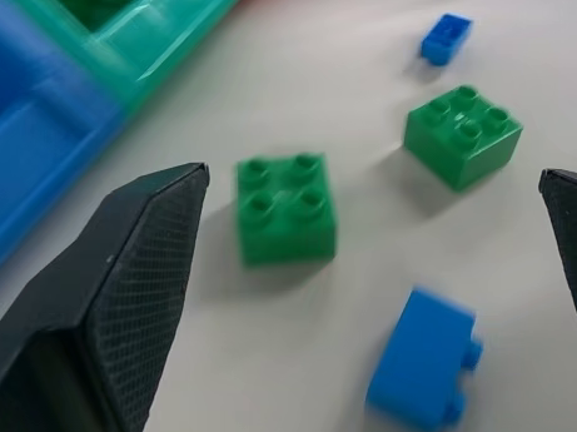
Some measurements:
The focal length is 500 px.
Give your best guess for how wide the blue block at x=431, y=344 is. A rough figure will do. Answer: 2 centimetres.
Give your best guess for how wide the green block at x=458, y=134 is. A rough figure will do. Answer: 4 centimetres.
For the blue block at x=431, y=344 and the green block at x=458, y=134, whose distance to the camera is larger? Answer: The green block.
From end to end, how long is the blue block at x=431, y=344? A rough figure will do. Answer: 3 centimetres.
